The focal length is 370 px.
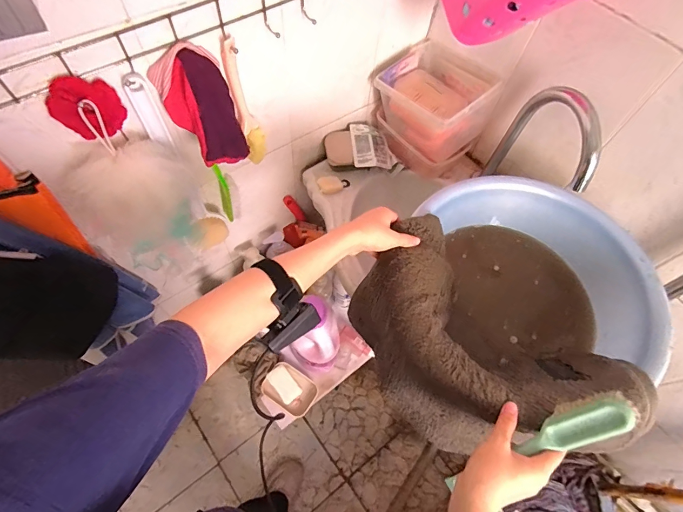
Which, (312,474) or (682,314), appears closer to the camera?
(682,314)

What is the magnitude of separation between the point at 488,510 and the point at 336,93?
2.180 feet

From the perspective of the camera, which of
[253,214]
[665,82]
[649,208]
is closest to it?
[665,82]

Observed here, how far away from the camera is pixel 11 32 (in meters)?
0.314

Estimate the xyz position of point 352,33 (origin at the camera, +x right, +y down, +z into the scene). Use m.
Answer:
(0.017, -0.368, 0.616)

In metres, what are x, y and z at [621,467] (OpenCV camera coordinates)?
(0.736, 0.559, 0.980)

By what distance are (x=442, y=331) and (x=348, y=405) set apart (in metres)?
0.909

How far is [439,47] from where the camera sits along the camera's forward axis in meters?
0.740

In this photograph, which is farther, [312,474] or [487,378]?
[312,474]

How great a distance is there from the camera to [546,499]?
1003 millimetres

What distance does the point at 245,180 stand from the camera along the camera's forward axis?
719 millimetres

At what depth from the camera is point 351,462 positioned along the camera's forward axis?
121.1 cm

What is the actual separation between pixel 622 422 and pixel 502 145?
49.7 cm

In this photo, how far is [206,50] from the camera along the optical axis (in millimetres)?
482

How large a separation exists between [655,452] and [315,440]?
0.914 meters

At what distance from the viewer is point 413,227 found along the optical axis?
1.790ft

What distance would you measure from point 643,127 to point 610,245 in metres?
0.177

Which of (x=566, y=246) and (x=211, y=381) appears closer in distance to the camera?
(x=566, y=246)

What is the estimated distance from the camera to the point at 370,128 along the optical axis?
30.89 inches

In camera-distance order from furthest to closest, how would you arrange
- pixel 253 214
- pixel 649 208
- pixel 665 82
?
pixel 253 214 > pixel 649 208 > pixel 665 82

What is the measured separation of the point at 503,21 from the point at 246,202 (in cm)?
53.4

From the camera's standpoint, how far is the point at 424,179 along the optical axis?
781mm

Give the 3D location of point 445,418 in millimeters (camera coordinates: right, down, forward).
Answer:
(146, 228, 523)
